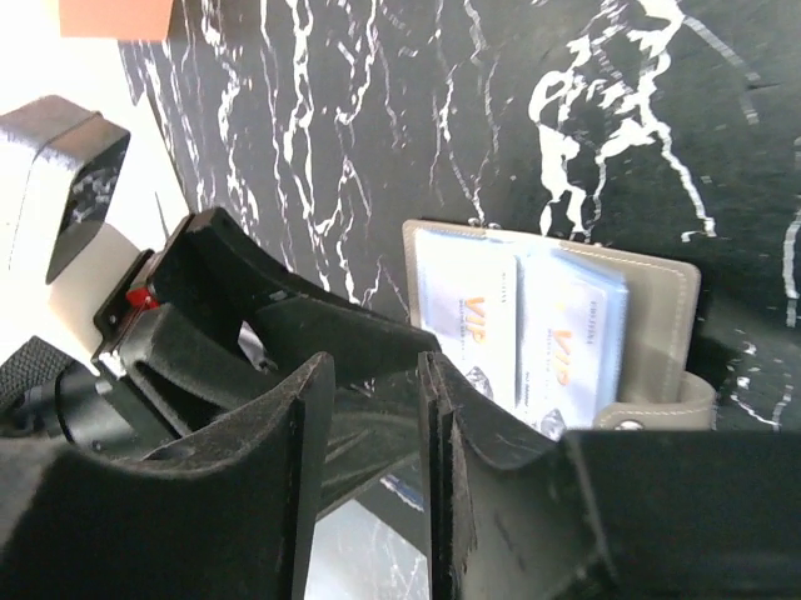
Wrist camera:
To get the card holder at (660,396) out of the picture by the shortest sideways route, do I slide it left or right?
right
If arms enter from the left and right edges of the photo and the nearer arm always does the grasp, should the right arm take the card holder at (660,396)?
yes
